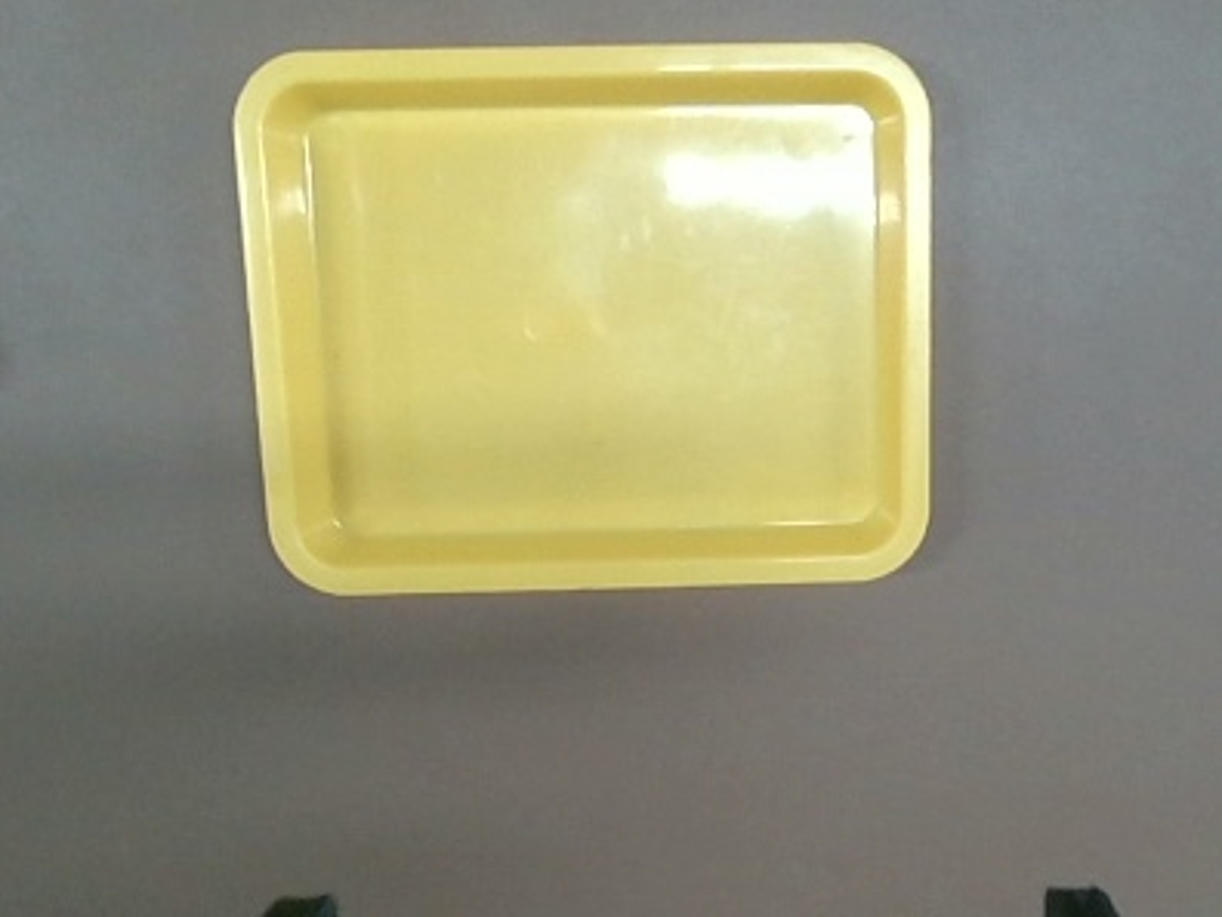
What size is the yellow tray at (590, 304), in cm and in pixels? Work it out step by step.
Actual size ≈ 33.0 cm
Opposite edges: (251, 324), (927, 312)
Size in pixels = √((927 - 251)² + (324 - 312)²) = 676 px
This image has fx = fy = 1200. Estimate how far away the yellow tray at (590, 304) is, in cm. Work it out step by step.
Distance from the camera = focal length × actual size / size in pixels = 1200 × 33.0 / 676 = 58.6 cm
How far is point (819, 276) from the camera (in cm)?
60.9
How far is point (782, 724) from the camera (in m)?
0.65
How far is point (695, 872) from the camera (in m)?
0.66
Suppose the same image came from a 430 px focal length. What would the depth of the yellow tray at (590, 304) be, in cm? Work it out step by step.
Distance from the camera = focal length × actual size / size in pixels = 430 × 33.0 / 676 = 21.0 cm
